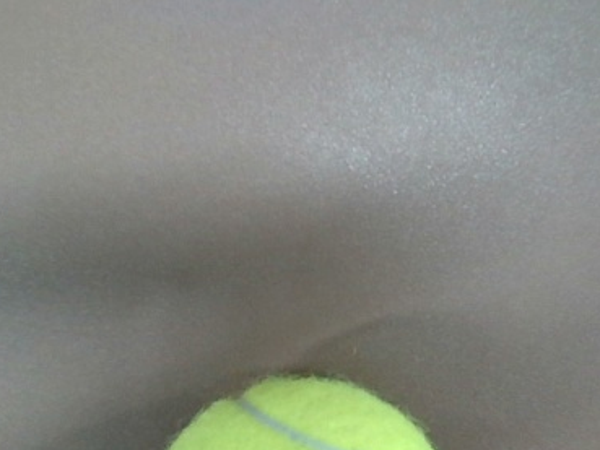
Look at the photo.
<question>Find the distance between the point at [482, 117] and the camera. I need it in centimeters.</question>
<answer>about 15.3 cm</answer>
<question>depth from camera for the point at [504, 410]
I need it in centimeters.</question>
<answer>about 15.5 cm</answer>
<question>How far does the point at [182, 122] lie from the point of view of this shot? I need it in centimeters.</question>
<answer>about 15.3 cm</answer>
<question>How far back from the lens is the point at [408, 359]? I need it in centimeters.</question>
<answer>about 15.5 cm</answer>
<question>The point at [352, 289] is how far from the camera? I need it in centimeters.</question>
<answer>about 15.4 cm</answer>
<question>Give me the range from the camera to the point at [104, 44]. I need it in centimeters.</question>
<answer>about 15.3 cm</answer>
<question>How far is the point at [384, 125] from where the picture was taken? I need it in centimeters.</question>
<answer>about 15.3 cm</answer>
